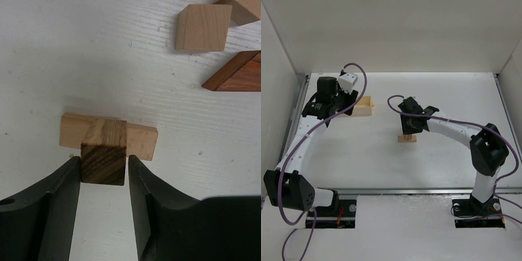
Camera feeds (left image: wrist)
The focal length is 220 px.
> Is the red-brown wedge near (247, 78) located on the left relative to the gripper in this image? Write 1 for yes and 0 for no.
0
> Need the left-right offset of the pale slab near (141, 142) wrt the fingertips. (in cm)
That's 3.2 cm right.
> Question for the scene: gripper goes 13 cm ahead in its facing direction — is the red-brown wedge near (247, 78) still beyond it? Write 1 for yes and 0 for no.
0
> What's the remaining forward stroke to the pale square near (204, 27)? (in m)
Approximately 0.071 m.
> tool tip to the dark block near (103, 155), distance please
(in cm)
The fingertips are 1.4 cm from the dark block near (103, 155).
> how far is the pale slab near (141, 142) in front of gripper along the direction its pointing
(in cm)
3.8 cm along the approach axis.
